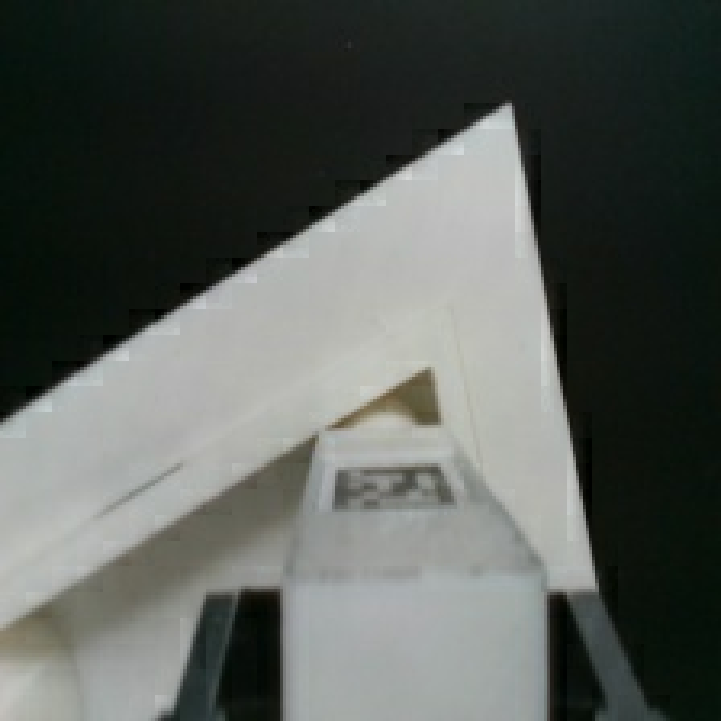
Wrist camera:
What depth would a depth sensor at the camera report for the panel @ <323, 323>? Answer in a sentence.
I'd say 0.122 m.
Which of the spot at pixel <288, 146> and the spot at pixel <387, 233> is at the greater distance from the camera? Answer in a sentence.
The spot at pixel <288, 146> is farther.
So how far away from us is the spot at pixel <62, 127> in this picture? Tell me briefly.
0.153 m, roughly.
